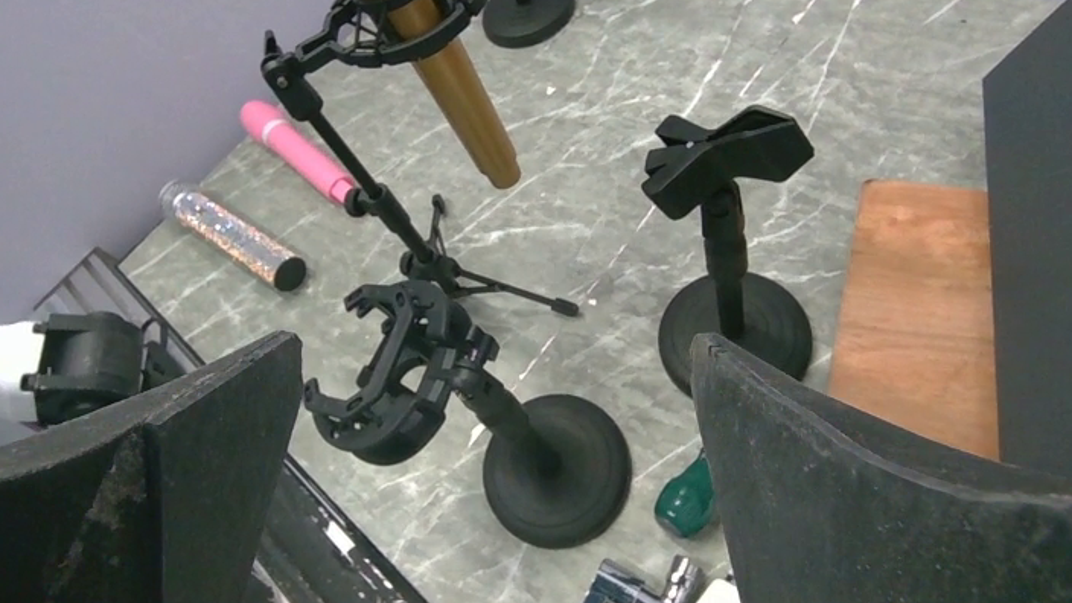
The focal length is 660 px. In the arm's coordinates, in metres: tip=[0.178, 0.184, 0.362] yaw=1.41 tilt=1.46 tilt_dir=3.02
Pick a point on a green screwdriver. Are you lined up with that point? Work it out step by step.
Green screwdriver: pixel (682, 507)
Going straight down, the gripper lands at: (674, 568)
Offset right in the picture ≈ 0.012 m
Offset up in the picture ≈ 0.033 m
Picture right, in the arm's axes = (cos(yaw), sin(yaw)) = (cos(1.41), sin(1.41)) = (0.160, 0.987)
Picture up, in the arm's axes = (-sin(yaw), cos(yaw)) = (-0.987, 0.160)
Move = offset right · picture right + offset up · picture up = 0.012 · (0.160, 0.987) + 0.033 · (-0.987, 0.160) = (-0.031, 0.017) m
Goal = tip + move = (0.178, 0.184) + (-0.031, 0.017) = (0.147, 0.201) m
Length of the move = √((-0.031)² + 0.017²) = 0.035 m
Lined up (within 0.02 m)? 0.035 ≥ 0.02, so no
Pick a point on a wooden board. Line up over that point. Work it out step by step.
Wooden board: pixel (915, 320)
Going straight down, the gripper lands at: (674, 568)
Offset right in the picture ≈ 0.183 m
Offset up in the picture ≈ 0.149 m
Picture right, in the arm's axes = (cos(yaw), sin(yaw)) = (cos(1.41), sin(1.41)) = (0.160, 0.987)
Picture up, in the arm's axes = (-sin(yaw), cos(yaw)) = (-0.987, 0.160)
Move = offset right · picture right + offset up · picture up = 0.183 · (0.160, 0.987) + 0.149 · (-0.987, 0.160) = (-0.118, 0.204) m
Goal = tip + move = (0.178, 0.184) + (-0.118, 0.204) = (0.060, 0.388) m
Length of the move = √((-0.118)² + 0.204²) = 0.236 m
Lined up before the move (within 0.02 m)? 0.236 ≥ 0.02, so no
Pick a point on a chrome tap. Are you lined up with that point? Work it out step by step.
Chrome tap: pixel (620, 597)
Going straight down, the gripper lands at: (674, 568)
Offset right in the picture ≈ -0.035 m
Offset up in the picture ≈ -0.016 m
Picture right, in the arm's axes = (cos(yaw), sin(yaw)) = (cos(1.41), sin(1.41)) = (0.160, 0.987)
Picture up, in the arm's axes = (-sin(yaw), cos(yaw)) = (-0.987, 0.160)
Move = offset right · picture right + offset up · picture up = -0.035 · (0.160, 0.987) + (-0.016) · (-0.987, 0.160) = (0.010, -0.037) m
Goal = tip + move = (0.178, 0.184) + (0.010, -0.037) = (0.188, 0.147) m
Length of the move = √(0.010² + (-0.037)²) = 0.038 m
Lined up (within 0.02 m)? 0.038 ≥ 0.02, so no
